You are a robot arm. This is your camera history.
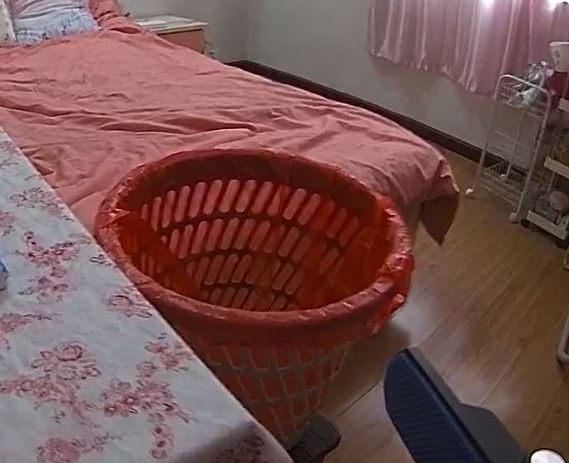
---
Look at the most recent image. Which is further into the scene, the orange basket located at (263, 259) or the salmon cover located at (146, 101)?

salmon cover

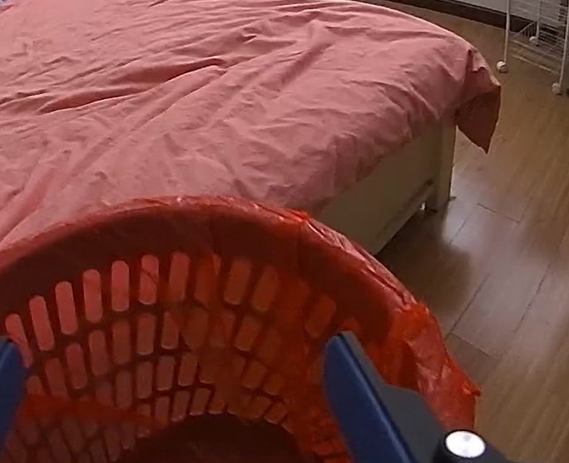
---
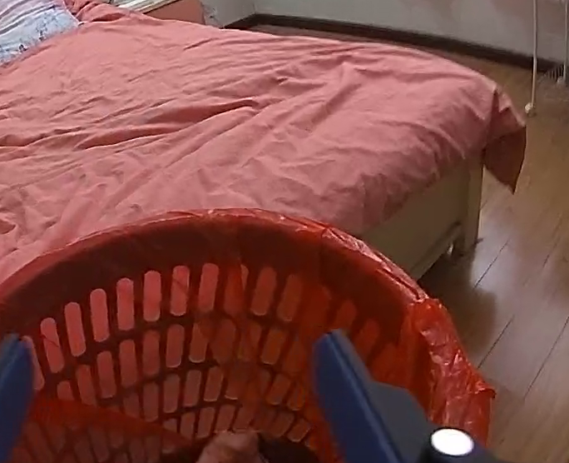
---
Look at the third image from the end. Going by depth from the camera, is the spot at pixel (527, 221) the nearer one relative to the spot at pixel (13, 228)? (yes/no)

No.

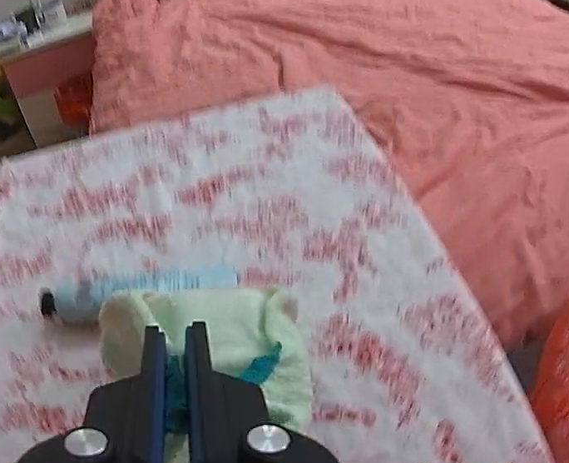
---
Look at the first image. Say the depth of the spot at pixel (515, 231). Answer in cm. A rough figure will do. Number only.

198

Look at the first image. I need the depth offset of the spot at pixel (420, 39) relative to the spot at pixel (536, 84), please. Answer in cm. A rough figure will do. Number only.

62

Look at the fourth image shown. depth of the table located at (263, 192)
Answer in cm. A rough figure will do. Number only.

36

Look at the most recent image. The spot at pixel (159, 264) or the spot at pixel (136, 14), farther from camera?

spot at pixel (136, 14)

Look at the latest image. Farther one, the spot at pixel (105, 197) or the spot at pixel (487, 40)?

spot at pixel (487, 40)

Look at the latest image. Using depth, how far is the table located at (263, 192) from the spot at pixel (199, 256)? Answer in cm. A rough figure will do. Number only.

7

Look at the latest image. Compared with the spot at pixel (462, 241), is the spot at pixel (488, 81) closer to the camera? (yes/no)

No.

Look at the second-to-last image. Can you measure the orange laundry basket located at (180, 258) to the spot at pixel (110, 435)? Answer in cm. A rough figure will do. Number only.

16

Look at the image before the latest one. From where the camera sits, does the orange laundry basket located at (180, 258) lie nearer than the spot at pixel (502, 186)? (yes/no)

Yes.

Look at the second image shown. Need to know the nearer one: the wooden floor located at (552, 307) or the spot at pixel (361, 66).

spot at pixel (361, 66)

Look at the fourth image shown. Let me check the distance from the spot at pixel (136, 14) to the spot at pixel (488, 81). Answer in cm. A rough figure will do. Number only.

118

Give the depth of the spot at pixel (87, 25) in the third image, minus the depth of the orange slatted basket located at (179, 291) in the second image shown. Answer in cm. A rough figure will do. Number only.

157

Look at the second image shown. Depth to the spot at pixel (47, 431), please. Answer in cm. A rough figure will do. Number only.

30

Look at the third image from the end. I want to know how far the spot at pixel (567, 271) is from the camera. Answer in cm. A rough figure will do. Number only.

110

